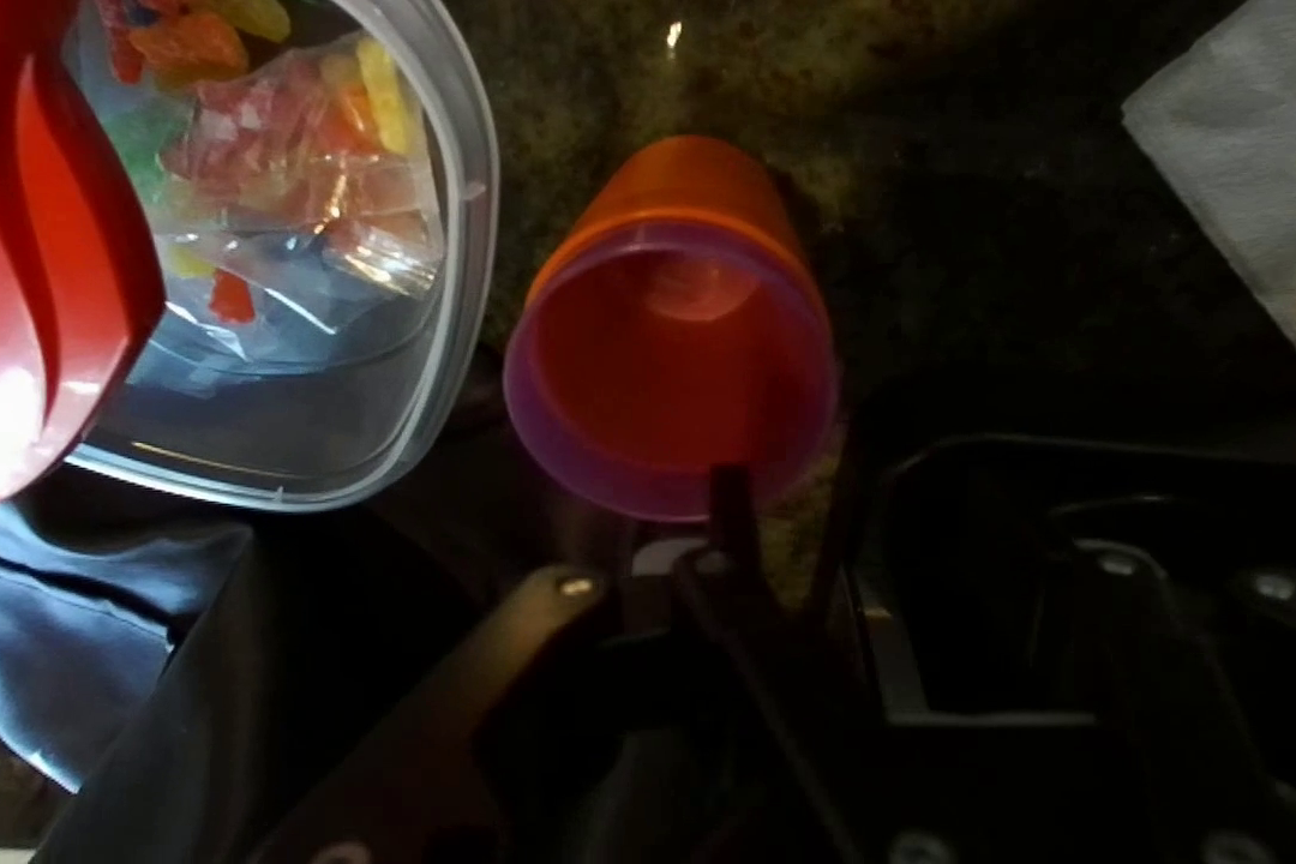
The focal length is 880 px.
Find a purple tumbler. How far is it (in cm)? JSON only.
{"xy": [672, 372], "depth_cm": 26.3}
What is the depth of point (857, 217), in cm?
28.2
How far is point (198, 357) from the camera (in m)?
0.281
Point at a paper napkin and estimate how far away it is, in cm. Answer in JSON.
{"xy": [1277, 144], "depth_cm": 26.1}
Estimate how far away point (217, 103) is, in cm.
24.9
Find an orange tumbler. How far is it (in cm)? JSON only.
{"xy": [691, 181], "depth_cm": 21.8}
